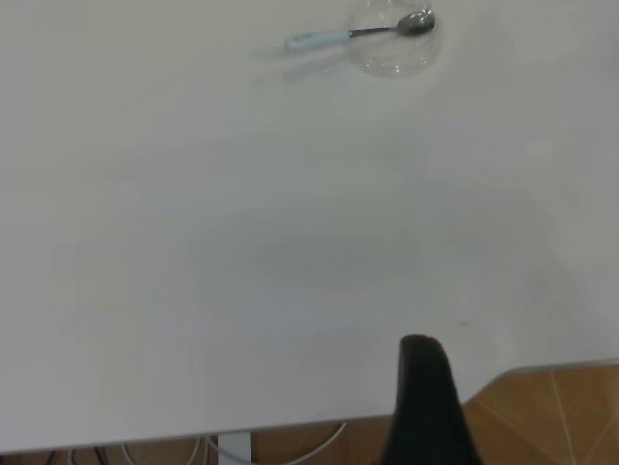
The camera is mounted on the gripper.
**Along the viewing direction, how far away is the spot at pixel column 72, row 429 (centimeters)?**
Approximately 44.6 centimeters

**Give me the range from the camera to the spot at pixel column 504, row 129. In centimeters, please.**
Approximately 52.2 centimeters

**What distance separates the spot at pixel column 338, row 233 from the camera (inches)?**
Approximately 19.4 inches

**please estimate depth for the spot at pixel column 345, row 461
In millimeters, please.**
Approximately 1169 millimeters

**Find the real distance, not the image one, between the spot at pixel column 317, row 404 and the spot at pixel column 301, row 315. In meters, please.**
Approximately 0.065 meters

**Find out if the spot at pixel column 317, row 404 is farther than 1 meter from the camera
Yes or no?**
No

